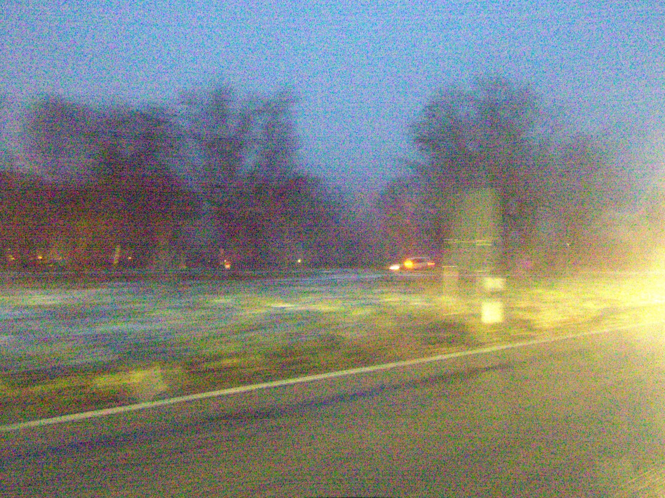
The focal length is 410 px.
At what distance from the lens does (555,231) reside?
29745 mm

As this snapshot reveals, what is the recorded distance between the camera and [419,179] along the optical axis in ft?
50.4

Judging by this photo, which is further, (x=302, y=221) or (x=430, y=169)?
(x=302, y=221)

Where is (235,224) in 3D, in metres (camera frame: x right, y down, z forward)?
(-4.60, -1.14, 19.85)

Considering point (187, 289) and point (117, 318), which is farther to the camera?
point (187, 289)

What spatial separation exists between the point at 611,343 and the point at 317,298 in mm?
6651

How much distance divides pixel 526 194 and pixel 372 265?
1082 cm

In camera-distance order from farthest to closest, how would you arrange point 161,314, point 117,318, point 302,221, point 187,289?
point 302,221, point 187,289, point 161,314, point 117,318

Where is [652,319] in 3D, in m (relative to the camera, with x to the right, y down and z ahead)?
(7.11, 1.51, 8.70)

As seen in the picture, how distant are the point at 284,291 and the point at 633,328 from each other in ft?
29.1

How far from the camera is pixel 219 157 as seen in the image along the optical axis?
1717 cm

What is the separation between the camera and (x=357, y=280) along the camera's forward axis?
16068 millimetres

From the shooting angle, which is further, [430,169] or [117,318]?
[430,169]

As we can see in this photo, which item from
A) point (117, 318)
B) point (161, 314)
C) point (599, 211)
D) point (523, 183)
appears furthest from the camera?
point (599, 211)

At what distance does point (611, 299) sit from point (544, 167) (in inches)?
358

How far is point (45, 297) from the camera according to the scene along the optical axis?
33.3 ft

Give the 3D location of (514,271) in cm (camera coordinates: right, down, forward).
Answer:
(908, 108, 1991)

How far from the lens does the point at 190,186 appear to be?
1910 centimetres

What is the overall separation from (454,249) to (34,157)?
22018mm

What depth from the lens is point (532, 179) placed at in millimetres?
18635

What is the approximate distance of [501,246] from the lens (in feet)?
116

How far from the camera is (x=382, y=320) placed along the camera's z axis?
7.52m

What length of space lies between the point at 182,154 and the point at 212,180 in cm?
276
